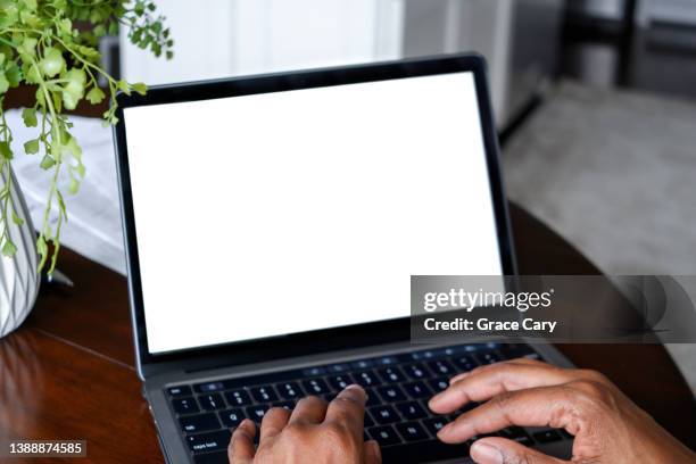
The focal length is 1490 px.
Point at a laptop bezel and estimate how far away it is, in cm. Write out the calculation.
Location: (288, 84)
Edge pixels: (134, 323), (486, 71)
Size in the image = sqrt((486 - 134)^2 + (323 - 71)^2) = 433 px
Real size: about 34.0 cm
Distance = focal length * real size / size in the image = 1490 * 34.0 / 433 = 117.0 cm
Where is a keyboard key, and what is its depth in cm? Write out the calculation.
Location: (209, 441)
Edge pixels: (188, 444), (229, 438)
Size in the image = sqrt((229 - 188)^2 + (444 - 438)^2) = 41 px
Real size: about 2.9 cm
Distance = focal length * real size / size in the image = 1490 * 2.9 / 41 = 105.4 cm
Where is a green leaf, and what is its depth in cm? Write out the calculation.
Location: (73, 88)
Edge pixels: (68, 108), (77, 69)
Size in the image = sqrt((77 - 68)^2 + (108 - 69)^2) = 40 px
Real size: about 2.4 cm
Distance = focal length * real size / size in the image = 1490 * 2.4 / 40 = 89.4 cm
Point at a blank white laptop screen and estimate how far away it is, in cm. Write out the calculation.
Location: (305, 206)
Edge pixels: (138, 243), (486, 165)
Size in the image = sqrt((486 - 138)^2 + (243 - 165)^2) = 357 px
Real size: about 28.2 cm
Distance = focal length * real size / size in the image = 1490 * 28.2 / 357 = 117.7 cm
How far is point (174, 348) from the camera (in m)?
1.137
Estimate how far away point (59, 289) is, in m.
1.249
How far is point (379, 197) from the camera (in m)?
1.198
